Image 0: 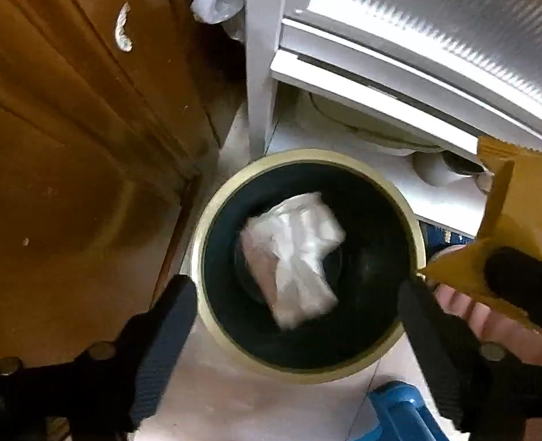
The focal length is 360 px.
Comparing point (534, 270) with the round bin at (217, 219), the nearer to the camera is point (534, 270).
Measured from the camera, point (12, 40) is 3.1 inches away.
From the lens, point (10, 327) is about 5.4 inches away.
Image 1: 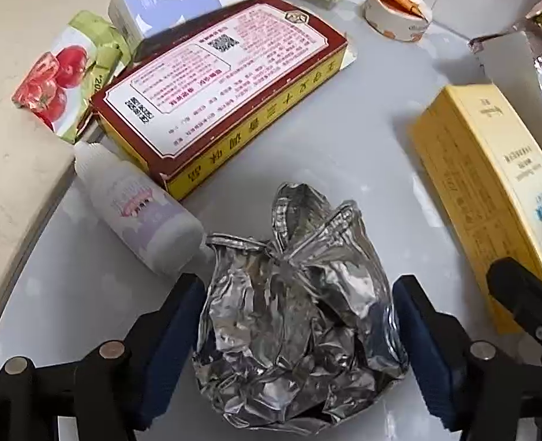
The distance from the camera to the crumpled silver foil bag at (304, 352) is 3.7 inches.
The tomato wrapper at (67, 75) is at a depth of 5.3 inches.
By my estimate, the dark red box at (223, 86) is 5.5 inches from the camera.
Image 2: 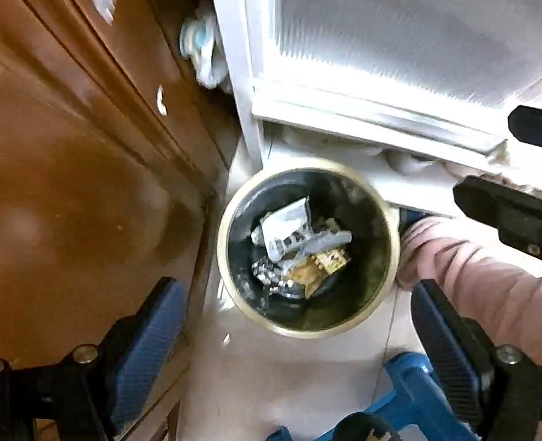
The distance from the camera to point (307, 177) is 20.5 inches.
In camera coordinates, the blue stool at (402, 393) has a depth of 21.9 inches.
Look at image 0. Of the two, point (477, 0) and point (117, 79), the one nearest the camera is point (477, 0).
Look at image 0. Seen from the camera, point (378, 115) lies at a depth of 7.4 inches.
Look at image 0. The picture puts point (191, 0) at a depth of 7.3 inches.
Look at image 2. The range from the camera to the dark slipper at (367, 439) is 17.5 inches.
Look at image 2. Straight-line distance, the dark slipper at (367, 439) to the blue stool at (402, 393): 5.8 inches.
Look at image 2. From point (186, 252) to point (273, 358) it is 13.2 inches.
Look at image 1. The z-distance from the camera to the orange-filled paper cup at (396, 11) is 7.6 inches.
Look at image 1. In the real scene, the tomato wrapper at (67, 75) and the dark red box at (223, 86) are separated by 3.0 inches, point to point.
